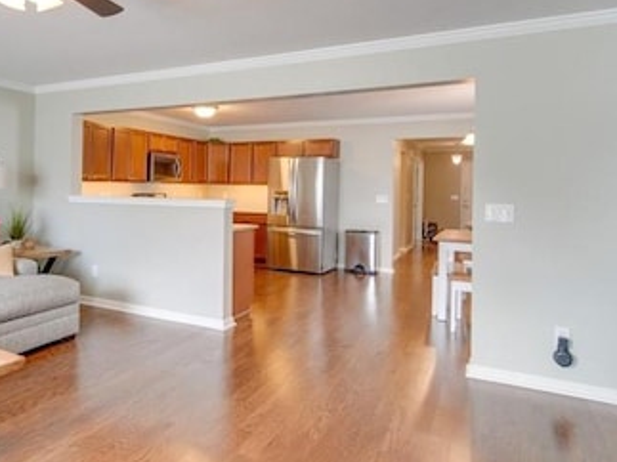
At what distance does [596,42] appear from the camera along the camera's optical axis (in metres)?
3.15

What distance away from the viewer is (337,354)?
3.82 metres

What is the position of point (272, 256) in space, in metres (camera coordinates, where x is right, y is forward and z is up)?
(-0.64, 7.37, -0.36)

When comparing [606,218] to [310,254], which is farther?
[310,254]

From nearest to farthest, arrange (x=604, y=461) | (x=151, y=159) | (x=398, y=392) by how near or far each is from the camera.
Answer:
(x=604, y=461) < (x=398, y=392) < (x=151, y=159)

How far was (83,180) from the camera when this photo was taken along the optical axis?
5122mm

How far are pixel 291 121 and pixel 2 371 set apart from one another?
6209mm

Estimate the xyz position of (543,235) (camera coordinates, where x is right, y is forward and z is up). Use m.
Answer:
(1.41, 3.34, 0.00)

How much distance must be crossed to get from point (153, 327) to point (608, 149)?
3.55 meters

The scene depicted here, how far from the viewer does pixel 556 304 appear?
11.0 feet

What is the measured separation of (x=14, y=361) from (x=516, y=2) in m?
3.21

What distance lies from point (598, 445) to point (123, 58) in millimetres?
4012

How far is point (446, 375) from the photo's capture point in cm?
354

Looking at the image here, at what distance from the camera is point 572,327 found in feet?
11.0

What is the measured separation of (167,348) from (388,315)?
7.62 feet

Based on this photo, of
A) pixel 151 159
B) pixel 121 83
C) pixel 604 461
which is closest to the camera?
pixel 604 461

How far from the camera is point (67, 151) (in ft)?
15.6

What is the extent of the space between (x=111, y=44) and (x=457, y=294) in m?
3.77

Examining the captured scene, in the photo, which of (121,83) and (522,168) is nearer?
(522,168)

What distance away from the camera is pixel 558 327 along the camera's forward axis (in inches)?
133

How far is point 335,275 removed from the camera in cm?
721

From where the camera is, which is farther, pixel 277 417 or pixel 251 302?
pixel 251 302

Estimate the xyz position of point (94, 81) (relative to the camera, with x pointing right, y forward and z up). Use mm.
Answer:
(-2227, 4474, 1554)
